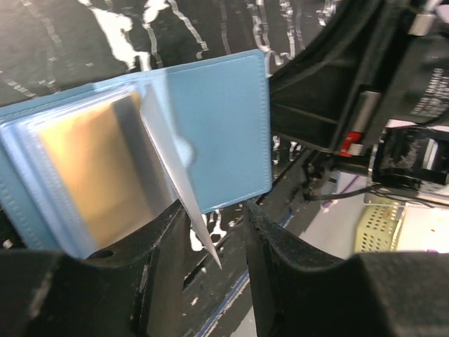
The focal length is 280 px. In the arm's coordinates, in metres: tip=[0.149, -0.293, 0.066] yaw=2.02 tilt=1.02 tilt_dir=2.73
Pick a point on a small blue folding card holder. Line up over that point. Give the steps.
Small blue folding card holder: pixel (214, 100)
Going straight down, the gripper lands at: (161, 187)
Offset right in the picture ≈ 0.023 m
Offset up in the picture ≈ 0.054 m
Picture right, in the arm's axes = (cos(yaw), sin(yaw)) = (cos(2.02), sin(2.02)) = (-0.434, 0.901)
Picture up, in the arm's axes = (-sin(yaw), cos(yaw)) = (-0.901, -0.434)
Move = offset right × picture right + offset up × picture up = 0.023 × (-0.434, 0.901) + 0.054 × (-0.901, -0.434) = (-0.059, -0.003) m
Target = tip + move = (0.149, -0.293) + (-0.059, -0.003) = (0.090, -0.296) m
Length of the move = √((-0.059)² + (-0.003)²) = 0.059 m
Lined up before moving (within 0.02 m)? 0.059 ≥ 0.02, so no
